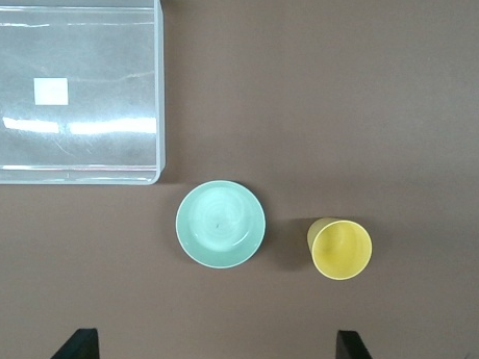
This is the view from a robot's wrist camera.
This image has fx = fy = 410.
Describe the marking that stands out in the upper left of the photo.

There is a plain white square there.

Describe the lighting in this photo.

The scene is evenly lit from above, with soft shadows and some bright reflections.

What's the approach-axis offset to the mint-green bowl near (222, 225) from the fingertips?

41.8 cm.

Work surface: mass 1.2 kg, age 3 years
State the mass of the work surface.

1.2 kg

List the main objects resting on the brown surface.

Clear plastic bin, mint-green bowl, yellow cup

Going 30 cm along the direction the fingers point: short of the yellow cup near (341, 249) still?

Yes.

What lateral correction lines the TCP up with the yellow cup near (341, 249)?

14.9 cm to the right.

